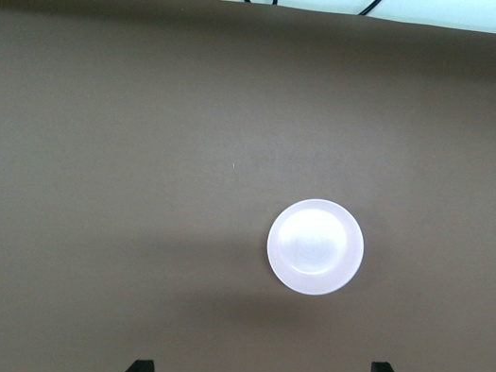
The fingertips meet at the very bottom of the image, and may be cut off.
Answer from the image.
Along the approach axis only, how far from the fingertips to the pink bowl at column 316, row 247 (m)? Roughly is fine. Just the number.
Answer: 0.33
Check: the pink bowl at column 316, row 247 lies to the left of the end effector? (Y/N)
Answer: N.
